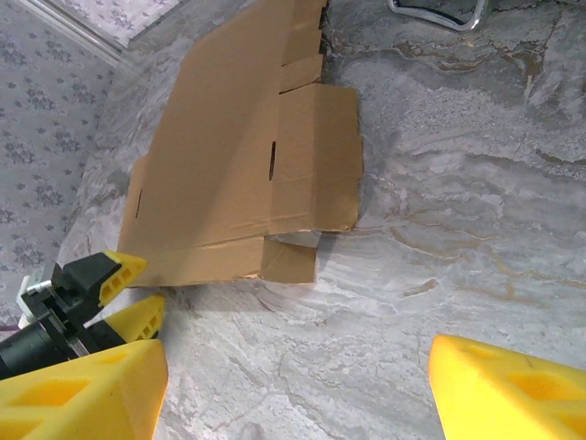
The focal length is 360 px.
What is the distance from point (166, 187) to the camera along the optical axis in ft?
1.388

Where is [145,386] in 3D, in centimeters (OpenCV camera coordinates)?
(-3.5, 3.9, 8.3)

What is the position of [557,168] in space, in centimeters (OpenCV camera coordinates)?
(15.8, -3.1, 21.3)

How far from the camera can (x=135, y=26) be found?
73.8 centimetres

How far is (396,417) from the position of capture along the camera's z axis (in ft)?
0.731

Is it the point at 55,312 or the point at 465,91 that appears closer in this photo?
the point at 465,91

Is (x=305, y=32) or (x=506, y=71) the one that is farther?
(x=305, y=32)

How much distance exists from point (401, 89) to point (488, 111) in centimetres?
7.6

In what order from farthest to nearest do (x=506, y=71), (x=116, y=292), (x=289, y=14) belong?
(x=289, y=14), (x=116, y=292), (x=506, y=71)

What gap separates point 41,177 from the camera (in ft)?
2.179

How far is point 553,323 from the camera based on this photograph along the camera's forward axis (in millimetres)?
191

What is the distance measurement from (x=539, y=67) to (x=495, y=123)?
4.5 cm

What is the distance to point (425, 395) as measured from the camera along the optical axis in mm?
217

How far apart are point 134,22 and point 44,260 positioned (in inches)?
19.85

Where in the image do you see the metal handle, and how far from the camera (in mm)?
(438,14), 287 mm

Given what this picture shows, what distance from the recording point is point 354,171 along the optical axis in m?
0.293

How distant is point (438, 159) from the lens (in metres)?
0.261

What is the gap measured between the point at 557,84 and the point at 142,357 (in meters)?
0.278
